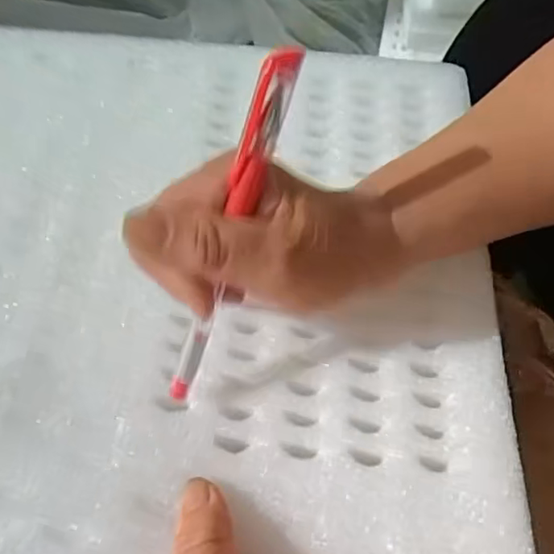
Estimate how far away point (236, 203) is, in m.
0.22
